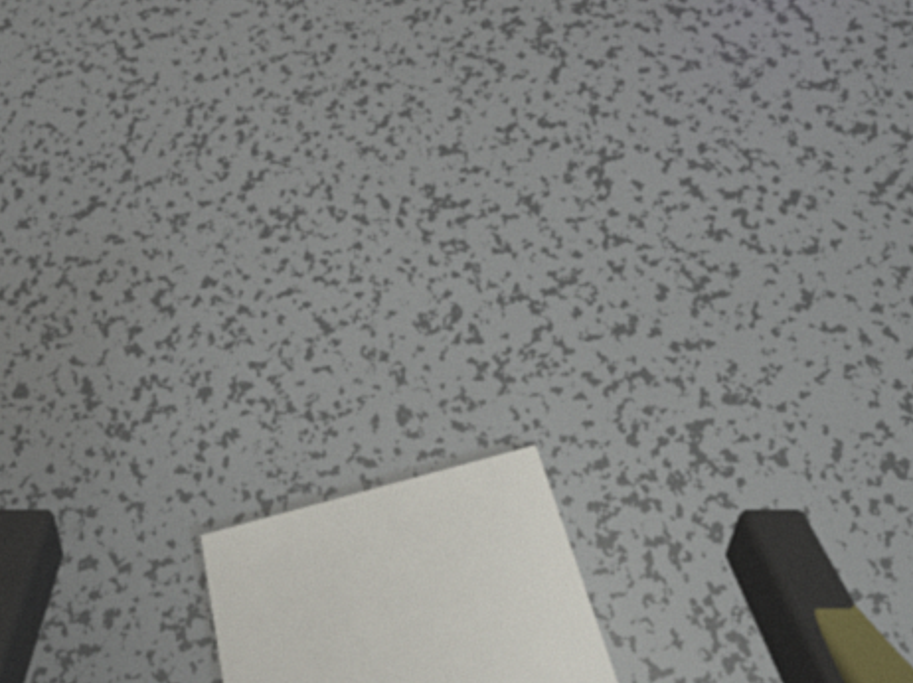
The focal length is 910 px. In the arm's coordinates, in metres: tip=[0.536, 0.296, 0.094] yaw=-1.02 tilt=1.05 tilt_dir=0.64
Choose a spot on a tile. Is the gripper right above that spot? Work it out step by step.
Tile: at (414, 610)
Going straight down, the gripper lands at: (436, 615)
Error right in the picture ~ -0.005 m
Error up in the picture ~ 0.001 m
Picture right, in the arm's axes = (cos(yaw), sin(yaw)) = (cos(-1.02), sin(-1.02)) = (0.523, -0.852)
Picture up, in the arm's axes = (-sin(yaw), cos(yaw)) = (0.852, 0.523)
Move = error right * picture right + error up * picture up = -0.005 * (0.523, -0.852) + 0.001 * (0.852, 0.523) = (-0.002, 0.005) m
Target = tip + move = (0.536, 0.296) + (-0.002, 0.005) = (0.534, 0.301) m
Distance to move = sqrt((-0.002)**2 + 0.005**2) = 0.005 m
Lined up (within 0.02 m)? 0.005 < 0.02, so yes
